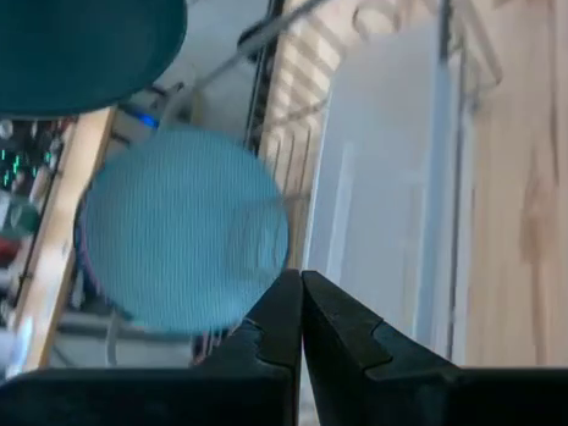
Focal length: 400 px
Looking at this photo, what's the depth of the light blue plate at [181, 226] (inches)? Digits only.
16.1
please estimate depth for pixel [51, 248]
Give it in inches. Digits only.
70.4
Pixel [290, 410] and pixel [297, 288]: which is further from the camera?
pixel [297, 288]
Pixel [446, 176] is how far from the camera (inches)? Digits only.
7.1
How far from the camera would you say pixel [209, 292] is (inches)? Digits only.
15.9
